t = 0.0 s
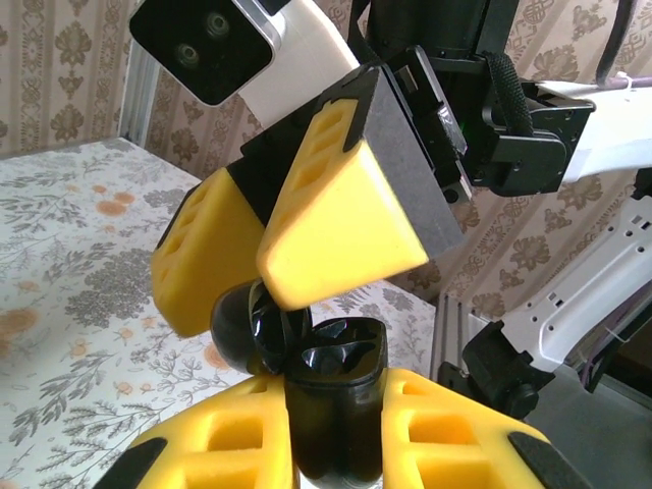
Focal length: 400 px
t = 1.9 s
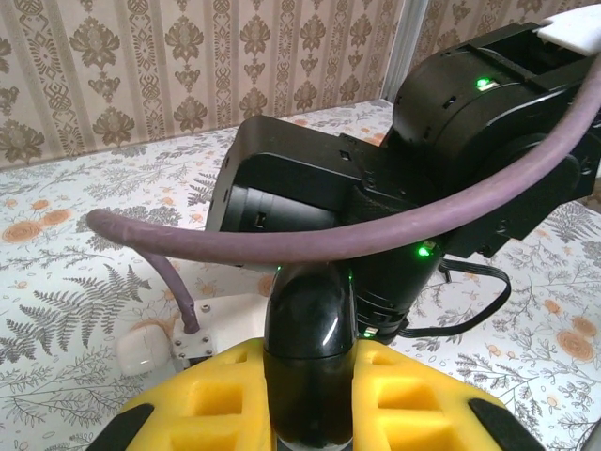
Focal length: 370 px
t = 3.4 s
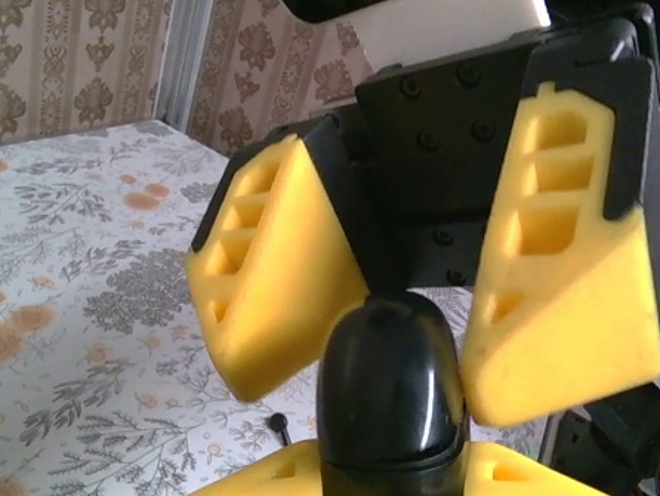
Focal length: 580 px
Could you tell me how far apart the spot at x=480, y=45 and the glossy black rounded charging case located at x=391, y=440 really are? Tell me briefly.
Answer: Best guess: 12 cm.
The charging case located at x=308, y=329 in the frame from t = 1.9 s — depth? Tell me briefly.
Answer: Depth: 7 cm.
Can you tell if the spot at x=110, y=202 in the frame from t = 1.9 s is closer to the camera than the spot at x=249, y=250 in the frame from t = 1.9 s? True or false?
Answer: False.
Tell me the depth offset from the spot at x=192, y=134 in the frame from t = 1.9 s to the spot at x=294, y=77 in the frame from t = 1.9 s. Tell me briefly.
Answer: By about 11 cm.
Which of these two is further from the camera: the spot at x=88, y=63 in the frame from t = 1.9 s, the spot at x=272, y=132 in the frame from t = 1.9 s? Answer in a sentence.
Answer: That's the spot at x=88, y=63 in the frame from t = 1.9 s.
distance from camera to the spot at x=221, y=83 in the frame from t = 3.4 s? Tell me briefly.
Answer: Close to 95 cm.
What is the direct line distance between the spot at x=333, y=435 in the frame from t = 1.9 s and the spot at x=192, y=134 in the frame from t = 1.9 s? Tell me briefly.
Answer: Best guess: 70 cm.
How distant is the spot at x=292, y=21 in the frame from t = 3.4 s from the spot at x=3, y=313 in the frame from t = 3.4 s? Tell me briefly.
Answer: Best guess: 57 cm.
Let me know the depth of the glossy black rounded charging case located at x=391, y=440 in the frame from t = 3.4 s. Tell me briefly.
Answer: About 7 cm.
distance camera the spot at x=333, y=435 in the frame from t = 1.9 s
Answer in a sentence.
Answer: The spot at x=333, y=435 in the frame from t = 1.9 s sits about 8 cm away.
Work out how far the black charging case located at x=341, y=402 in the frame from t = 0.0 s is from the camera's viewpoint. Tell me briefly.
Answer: Close to 7 cm.
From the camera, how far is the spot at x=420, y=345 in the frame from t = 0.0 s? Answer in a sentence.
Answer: It's about 62 cm away.
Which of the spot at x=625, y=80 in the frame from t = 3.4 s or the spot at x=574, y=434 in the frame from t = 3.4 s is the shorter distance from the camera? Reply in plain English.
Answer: The spot at x=625, y=80 in the frame from t = 3.4 s, it seems.
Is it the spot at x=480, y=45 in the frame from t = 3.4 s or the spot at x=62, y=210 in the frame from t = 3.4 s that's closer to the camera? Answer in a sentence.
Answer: The spot at x=480, y=45 in the frame from t = 3.4 s is closer.
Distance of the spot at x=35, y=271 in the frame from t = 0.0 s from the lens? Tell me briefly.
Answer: Roughly 44 cm from the viewpoint.
